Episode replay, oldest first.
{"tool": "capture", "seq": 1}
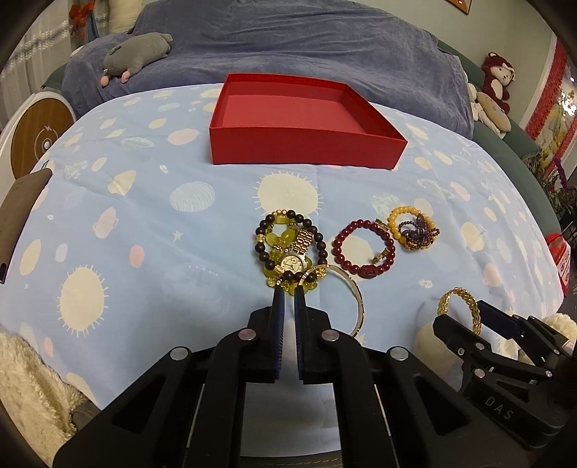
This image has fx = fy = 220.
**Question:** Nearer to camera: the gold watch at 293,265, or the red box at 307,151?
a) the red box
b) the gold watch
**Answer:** b

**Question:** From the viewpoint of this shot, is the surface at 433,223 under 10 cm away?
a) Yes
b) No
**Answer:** b

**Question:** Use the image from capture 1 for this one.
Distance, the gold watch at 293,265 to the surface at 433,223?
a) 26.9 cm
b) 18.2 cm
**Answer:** b

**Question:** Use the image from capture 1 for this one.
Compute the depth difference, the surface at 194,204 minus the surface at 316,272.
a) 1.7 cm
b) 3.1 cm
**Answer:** b

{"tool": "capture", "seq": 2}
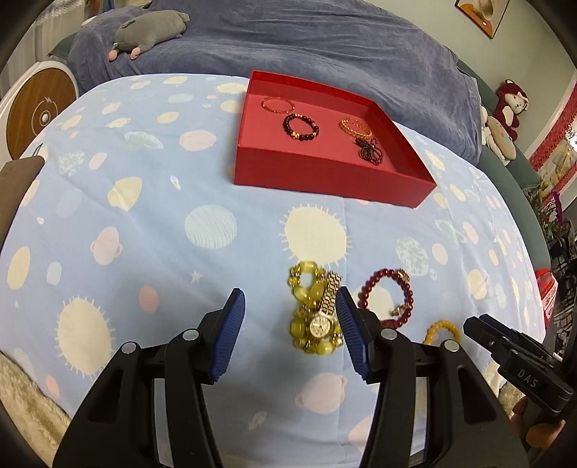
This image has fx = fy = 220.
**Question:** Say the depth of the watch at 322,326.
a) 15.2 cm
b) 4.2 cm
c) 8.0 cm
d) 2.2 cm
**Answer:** a

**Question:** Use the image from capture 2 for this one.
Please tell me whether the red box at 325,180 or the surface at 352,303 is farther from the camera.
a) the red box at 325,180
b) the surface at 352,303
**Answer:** a

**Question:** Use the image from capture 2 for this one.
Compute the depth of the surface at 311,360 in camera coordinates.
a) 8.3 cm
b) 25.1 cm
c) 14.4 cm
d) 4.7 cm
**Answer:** c

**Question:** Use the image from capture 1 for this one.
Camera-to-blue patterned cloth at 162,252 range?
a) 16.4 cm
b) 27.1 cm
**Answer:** a

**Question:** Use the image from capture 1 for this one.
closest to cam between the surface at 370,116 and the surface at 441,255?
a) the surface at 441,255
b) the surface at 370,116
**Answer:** a

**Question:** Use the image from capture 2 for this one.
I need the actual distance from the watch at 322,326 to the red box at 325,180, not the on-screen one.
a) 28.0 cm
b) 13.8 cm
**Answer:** b

